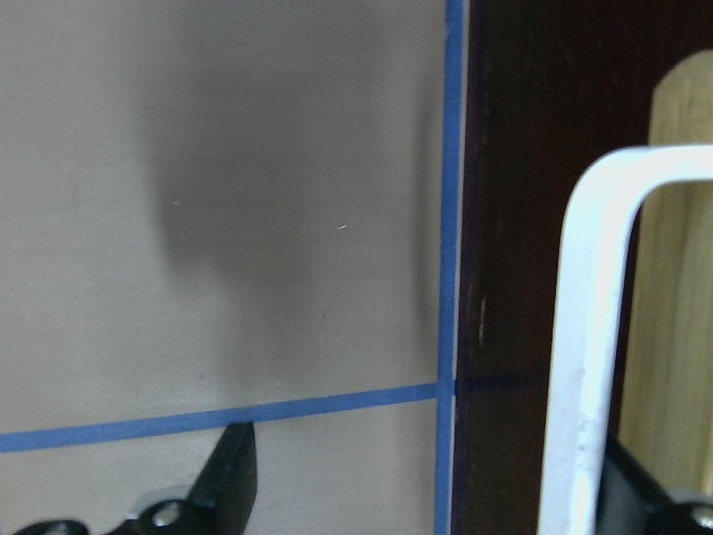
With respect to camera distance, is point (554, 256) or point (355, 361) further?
point (355, 361)

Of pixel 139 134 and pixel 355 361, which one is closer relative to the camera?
pixel 139 134

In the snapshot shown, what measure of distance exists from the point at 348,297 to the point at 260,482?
114mm

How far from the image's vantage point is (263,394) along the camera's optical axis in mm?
275

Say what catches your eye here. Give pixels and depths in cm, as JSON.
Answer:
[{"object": "drawer", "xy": [513, 223], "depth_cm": 24.3}, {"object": "white handle", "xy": [585, 334], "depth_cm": 13.6}]

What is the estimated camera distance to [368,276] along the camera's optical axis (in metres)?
0.28

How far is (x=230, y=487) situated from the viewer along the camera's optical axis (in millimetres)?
122

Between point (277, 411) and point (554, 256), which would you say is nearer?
point (554, 256)

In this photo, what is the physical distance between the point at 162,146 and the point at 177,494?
181 mm

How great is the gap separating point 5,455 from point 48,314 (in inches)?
2.96

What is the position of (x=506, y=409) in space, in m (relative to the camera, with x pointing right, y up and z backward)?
(0.075, -0.072, -0.265)

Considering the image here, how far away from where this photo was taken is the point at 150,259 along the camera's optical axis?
0.25 metres

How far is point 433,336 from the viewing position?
0.29 meters

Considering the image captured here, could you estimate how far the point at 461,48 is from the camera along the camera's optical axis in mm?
256

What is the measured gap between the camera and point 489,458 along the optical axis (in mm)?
282

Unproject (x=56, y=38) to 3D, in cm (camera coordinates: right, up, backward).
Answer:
(-12.9, 9.9, -21.9)

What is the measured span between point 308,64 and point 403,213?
0.09 m

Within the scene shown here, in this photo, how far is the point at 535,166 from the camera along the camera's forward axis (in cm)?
22.6
